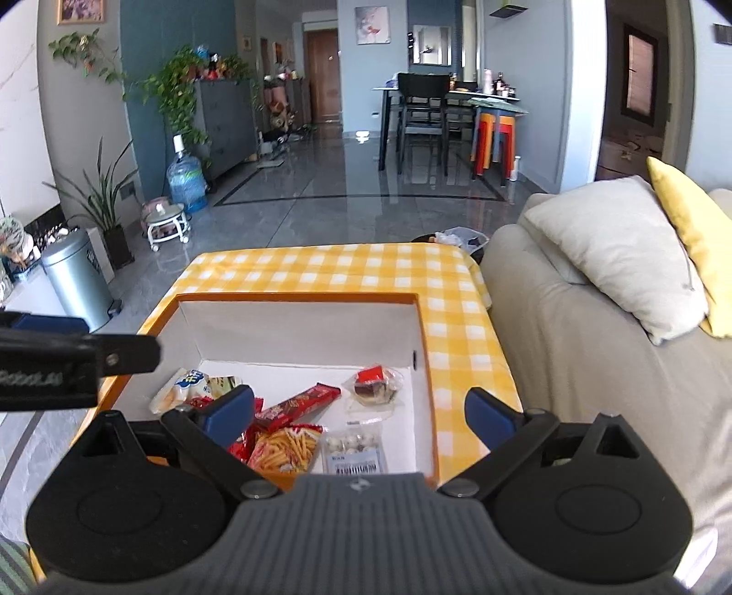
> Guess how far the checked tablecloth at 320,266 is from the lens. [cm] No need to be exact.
Looks like 64 centimetres.
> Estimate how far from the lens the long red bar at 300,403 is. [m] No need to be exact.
0.35 metres.
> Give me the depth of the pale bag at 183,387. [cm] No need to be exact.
Looks like 32 centimetres.
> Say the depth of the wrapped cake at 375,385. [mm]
Close to 362 millimetres.
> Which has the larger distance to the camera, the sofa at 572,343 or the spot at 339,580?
It's the sofa at 572,343.
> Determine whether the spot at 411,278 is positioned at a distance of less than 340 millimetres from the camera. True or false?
false
